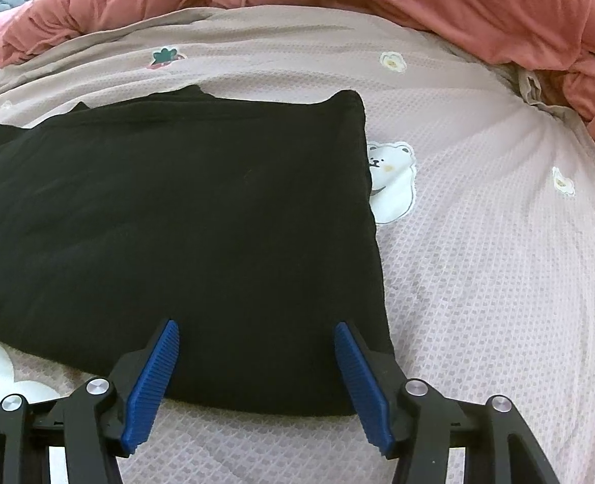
distance camera to the bedspread at (514, 269): 16.3 centimeters
more distant of pixel (311, 175) / pixel (131, 11): pixel (131, 11)
spatial distance pixel (458, 267) to the bedspread at (514, 269): 4.4 centimeters
nearest to cam (pixel (270, 358)|pixel (458, 267)): pixel (270, 358)
line length pixel (311, 175) to pixel (131, 11): 45.5 centimeters
